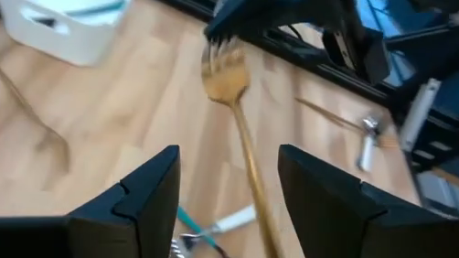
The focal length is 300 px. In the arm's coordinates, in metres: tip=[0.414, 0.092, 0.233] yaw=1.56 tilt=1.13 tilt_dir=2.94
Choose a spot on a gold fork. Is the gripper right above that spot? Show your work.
Gold fork: at (225, 73)
Going straight down, the gripper lands: below the picture
Gap right in the picture ~ 0.009 m
Gap up in the picture ~ 0.067 m
Picture right, in the arm's axes = (cos(yaw), sin(yaw)) = (cos(1.56), sin(1.56)) = (0.011, 1.000)
Picture up, in the arm's axes = (-sin(yaw), cos(yaw)) = (-1.000, 0.011)
Move = gap right * picture right + gap up * picture up = 0.009 * (0.011, 1.000) + 0.067 * (-1.000, 0.011) = (-0.067, 0.010) m
New position = tip + move = (0.414, 0.092) + (-0.067, 0.010) = (0.347, 0.102) m
Length of the move = sqrt((-0.067)**2 + 0.010**2) = 0.068 m
Lined up (within 0.02 m)? 0.068 >= 0.02, so no
